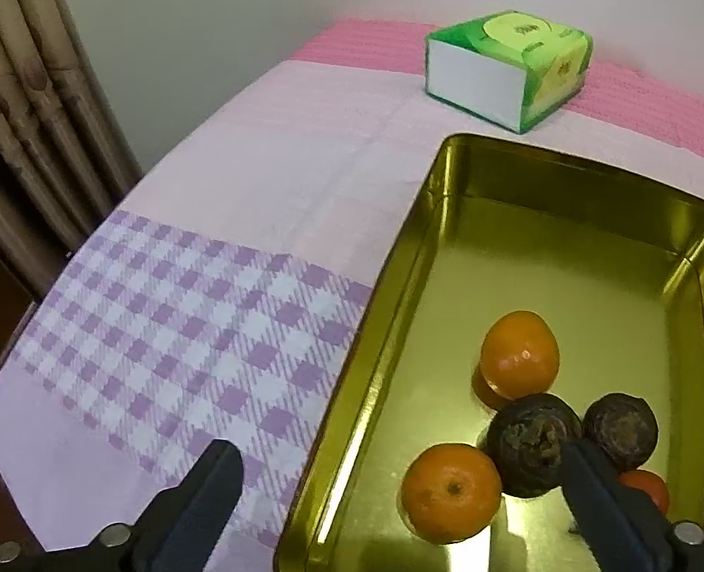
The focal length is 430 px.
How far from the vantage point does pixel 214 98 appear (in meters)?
0.72

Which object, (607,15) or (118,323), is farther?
(607,15)

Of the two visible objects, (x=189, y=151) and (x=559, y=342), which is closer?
(x=559, y=342)

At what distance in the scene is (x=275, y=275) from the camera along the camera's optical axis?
0.24 metres

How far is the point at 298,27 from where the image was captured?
53.8cm

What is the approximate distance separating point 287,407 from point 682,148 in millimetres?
376

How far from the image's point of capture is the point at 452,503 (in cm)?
13.2

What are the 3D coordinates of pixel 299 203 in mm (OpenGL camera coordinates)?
(-34, 53, -273)

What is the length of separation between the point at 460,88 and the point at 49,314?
0.35 meters

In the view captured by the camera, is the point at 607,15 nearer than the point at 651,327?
No

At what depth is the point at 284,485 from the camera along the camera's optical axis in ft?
0.55

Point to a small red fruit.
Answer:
(647,487)

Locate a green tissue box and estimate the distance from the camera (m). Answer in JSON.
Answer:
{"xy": [507, 70], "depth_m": 0.270}

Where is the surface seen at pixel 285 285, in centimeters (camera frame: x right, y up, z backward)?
(-3.6, 0.0, -23.1)

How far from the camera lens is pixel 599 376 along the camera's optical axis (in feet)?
0.59

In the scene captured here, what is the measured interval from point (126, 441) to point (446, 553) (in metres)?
0.16

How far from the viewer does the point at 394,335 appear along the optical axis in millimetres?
203

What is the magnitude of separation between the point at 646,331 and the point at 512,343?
9.3cm

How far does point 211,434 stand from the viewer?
0.610ft
